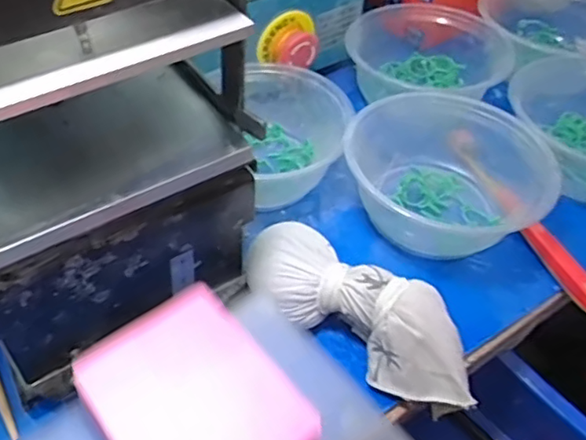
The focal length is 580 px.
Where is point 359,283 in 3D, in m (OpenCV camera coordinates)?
(0.036, 0.035, 0.358)

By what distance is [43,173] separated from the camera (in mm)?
261

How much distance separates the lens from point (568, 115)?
0.517 metres

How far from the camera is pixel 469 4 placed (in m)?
0.555

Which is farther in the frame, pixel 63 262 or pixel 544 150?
pixel 544 150

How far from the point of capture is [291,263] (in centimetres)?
36.0

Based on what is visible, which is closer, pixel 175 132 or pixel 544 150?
pixel 175 132

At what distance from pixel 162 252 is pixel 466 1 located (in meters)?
0.404

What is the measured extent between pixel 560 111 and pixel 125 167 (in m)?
0.405

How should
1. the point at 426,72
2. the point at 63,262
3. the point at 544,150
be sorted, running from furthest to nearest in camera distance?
the point at 426,72, the point at 544,150, the point at 63,262

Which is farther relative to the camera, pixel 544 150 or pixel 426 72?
pixel 426 72

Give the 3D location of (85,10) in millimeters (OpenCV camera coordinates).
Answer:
(-74, -74, 190)

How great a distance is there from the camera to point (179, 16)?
0.764 feet

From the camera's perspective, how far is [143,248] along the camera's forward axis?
30.3 cm

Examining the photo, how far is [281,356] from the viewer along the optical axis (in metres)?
0.267

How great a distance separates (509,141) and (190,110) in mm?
255

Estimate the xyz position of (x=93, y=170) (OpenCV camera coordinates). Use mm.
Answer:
(-97, -24, 265)

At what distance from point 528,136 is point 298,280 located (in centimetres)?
20.2

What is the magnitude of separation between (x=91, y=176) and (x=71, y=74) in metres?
0.068

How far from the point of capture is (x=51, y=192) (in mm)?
254

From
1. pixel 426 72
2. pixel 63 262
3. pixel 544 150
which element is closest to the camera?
pixel 63 262

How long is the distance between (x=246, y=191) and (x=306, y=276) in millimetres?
70

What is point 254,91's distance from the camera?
490 millimetres
